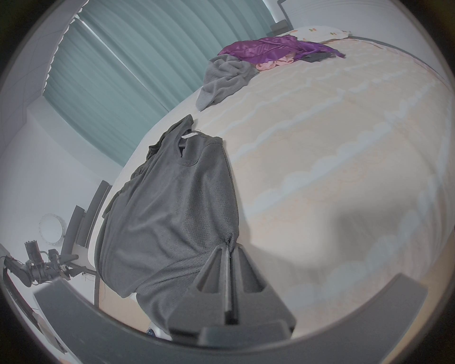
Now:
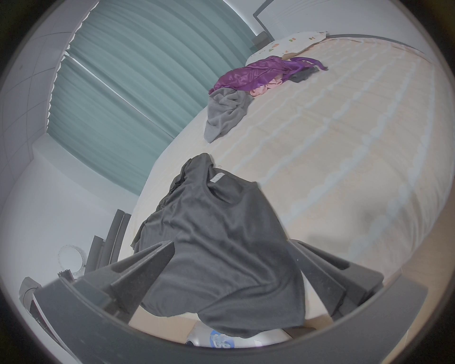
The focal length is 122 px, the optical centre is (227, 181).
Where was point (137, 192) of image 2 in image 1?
[123, 163]
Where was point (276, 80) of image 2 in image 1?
[287, 59]
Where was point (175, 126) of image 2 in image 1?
[172, 99]
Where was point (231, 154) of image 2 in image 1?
[219, 119]
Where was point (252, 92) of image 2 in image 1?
[258, 66]
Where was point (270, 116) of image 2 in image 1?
[272, 86]
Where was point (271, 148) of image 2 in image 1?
[268, 112]
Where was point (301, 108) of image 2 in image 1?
[310, 80]
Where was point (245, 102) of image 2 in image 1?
[248, 73]
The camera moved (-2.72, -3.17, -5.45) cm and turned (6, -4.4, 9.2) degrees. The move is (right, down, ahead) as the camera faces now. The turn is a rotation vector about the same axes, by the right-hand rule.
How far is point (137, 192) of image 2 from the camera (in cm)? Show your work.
Same point in image 1: (123, 163)
Lens distortion: too large to triangulate
Depth by eye ≈ 226.5 cm
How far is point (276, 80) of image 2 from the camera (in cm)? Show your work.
Same point in image 1: (287, 59)
Lens distortion: too large to triangulate
Depth by eye ≈ 35.3 cm
